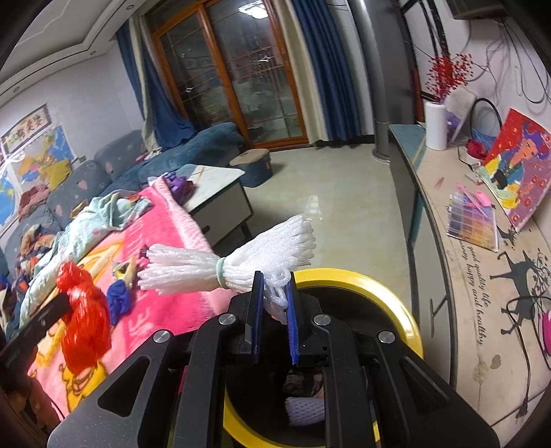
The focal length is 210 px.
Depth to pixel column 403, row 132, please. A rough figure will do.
0.84m
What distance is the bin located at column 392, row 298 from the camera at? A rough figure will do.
0.23m
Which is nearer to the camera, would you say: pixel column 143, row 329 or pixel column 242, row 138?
Pixel column 143, row 329
